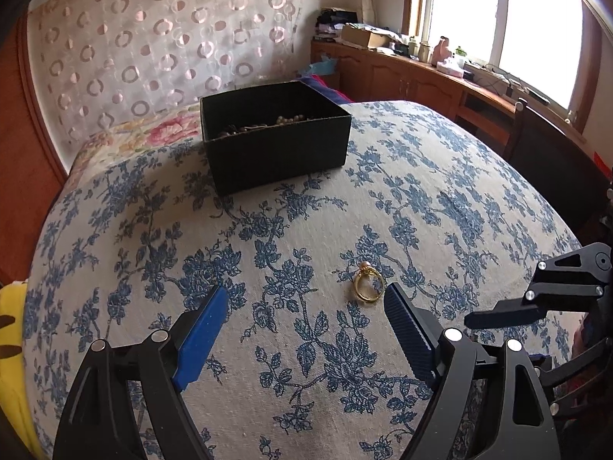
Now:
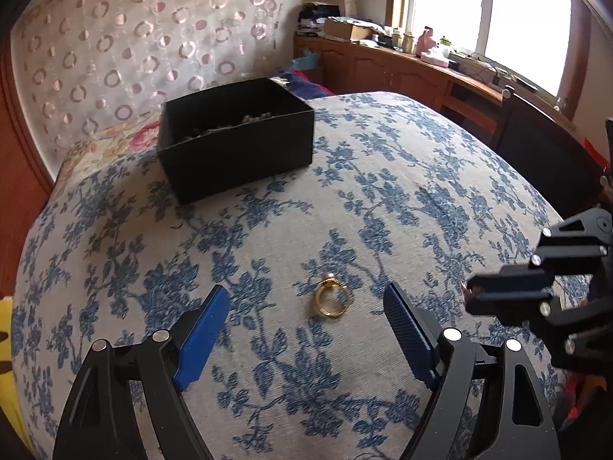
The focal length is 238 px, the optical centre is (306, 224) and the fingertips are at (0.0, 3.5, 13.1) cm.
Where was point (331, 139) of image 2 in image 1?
[359, 143]
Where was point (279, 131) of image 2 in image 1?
[317, 133]
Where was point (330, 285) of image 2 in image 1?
[367, 272]
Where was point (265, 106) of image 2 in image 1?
[300, 109]
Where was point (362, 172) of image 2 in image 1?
[390, 176]
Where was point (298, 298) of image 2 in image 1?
[338, 284]
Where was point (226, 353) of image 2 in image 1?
[269, 335]
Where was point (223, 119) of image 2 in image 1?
[257, 118]
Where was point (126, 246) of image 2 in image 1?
[161, 233]
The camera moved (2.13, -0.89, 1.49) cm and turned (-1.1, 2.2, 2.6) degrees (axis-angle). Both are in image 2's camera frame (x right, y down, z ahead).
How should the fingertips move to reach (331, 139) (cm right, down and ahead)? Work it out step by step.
Same point in image 1: (359, 143)
Lens distortion: too large to triangulate
Estimated depth ≈ 25.4 cm
Right of the camera ≈ 2.7 cm
Down from the camera ≈ -9.5 cm
Offset = (right, down, depth) - fingertips = (2.7, -9.5, 25.4) - (0.0, 3.5, 13.1) = (2.7, -13.0, 12.3) cm
Would closing now pinch that exact spot? no
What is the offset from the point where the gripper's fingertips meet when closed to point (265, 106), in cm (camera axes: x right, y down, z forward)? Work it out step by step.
Same point in image 1: (300, 109)
Lens distortion: too large to triangulate
Estimated depth ≈ 26.2 cm
Right of the camera ≈ -5.0 cm
Down from the camera ≈ -14.4 cm
Offset = (right, down, depth) - fingertips = (-5.0, -14.4, 26.2) - (0.0, 3.5, 13.1) = (-5.0, -17.9, 13.1) cm
Would closing now pinch that exact spot? no
